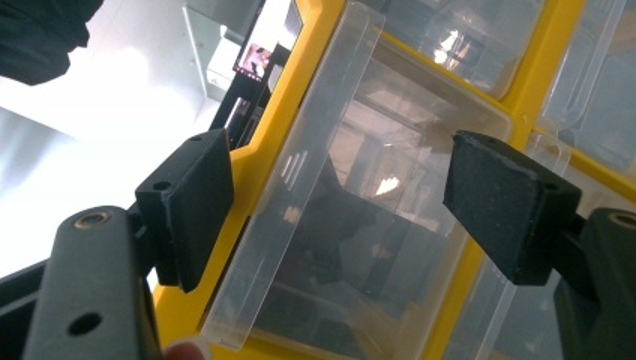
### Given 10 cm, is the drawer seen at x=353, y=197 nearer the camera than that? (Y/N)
N

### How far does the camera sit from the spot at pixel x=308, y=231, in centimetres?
12.0 cm

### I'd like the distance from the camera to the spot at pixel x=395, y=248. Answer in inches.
5.0 in

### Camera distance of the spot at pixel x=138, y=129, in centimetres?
166.9 cm

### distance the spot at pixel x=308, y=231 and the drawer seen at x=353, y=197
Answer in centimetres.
2.1 cm

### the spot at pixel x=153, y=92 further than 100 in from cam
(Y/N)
N

